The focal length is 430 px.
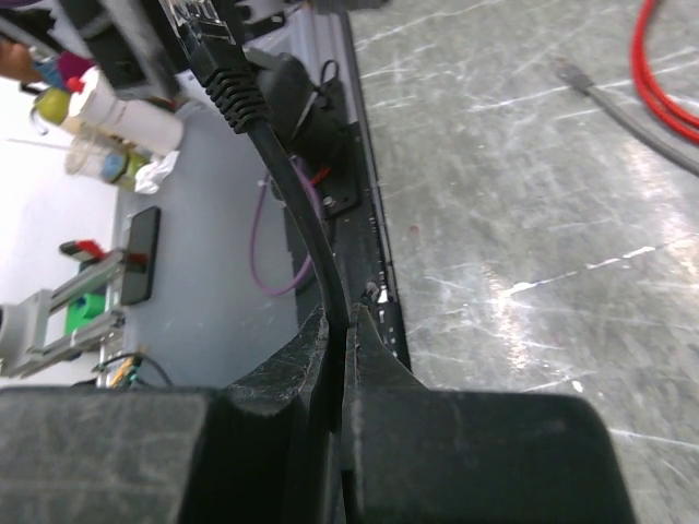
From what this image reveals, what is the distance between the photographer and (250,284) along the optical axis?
0.561m

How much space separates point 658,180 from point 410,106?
0.264 meters

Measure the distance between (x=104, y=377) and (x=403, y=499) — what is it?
816 millimetres

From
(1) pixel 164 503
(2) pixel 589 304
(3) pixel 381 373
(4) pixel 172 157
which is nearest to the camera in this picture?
(1) pixel 164 503

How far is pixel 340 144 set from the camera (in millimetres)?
517

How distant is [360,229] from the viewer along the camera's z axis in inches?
18.90

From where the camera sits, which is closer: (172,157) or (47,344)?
(172,157)

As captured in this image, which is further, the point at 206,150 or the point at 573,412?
the point at 206,150

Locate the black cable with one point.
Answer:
(318, 257)

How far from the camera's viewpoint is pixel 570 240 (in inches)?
13.75

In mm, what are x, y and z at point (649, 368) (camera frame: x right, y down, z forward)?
(203, 76, 296)

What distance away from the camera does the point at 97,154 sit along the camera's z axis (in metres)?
0.751

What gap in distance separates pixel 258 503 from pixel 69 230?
1.007 m

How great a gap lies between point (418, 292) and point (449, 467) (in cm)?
39.2

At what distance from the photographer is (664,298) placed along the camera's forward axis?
0.990ft

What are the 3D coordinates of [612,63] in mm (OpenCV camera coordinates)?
(221, -170, 369)

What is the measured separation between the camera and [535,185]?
0.379 m

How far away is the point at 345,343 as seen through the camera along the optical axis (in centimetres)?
11.4
